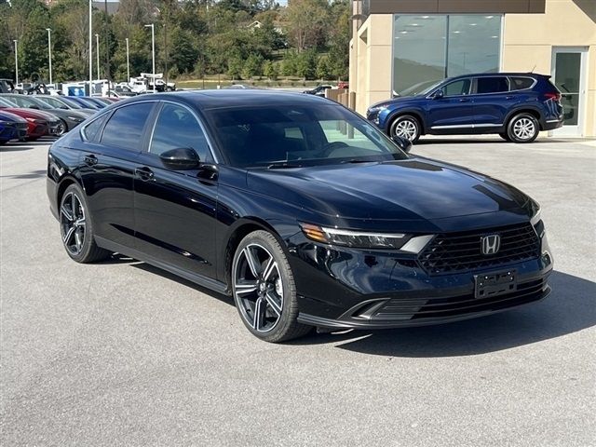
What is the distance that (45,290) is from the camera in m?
6.87

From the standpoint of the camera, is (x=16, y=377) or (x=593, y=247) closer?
(x=16, y=377)

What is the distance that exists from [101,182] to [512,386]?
4109 mm

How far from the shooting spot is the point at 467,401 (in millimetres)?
4227

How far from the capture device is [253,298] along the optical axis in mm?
5418

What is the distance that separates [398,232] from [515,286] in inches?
33.6

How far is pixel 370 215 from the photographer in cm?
478

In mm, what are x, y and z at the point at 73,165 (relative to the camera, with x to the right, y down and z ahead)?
(-2078, -538, 7652)

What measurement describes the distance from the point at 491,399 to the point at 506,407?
4.9 inches

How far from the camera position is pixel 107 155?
7.07 m

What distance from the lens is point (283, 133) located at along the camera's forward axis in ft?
20.0

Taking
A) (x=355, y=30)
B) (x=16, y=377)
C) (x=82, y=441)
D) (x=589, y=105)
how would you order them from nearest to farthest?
(x=82, y=441)
(x=16, y=377)
(x=589, y=105)
(x=355, y=30)

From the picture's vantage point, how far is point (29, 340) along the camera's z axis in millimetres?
5523

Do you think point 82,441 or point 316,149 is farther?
point 316,149

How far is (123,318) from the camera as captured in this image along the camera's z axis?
5973mm

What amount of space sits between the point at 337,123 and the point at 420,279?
88.8 inches

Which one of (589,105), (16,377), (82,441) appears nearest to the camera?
(82,441)

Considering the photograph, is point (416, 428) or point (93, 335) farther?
point (93, 335)

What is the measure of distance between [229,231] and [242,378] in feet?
3.83

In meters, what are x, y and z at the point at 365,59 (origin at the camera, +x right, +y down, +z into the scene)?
(2.60, -6.34, 31.92)

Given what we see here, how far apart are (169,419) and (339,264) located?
1.30m

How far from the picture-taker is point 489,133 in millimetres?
20656

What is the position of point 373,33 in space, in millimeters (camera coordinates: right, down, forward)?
(2330, -5847, 25422)
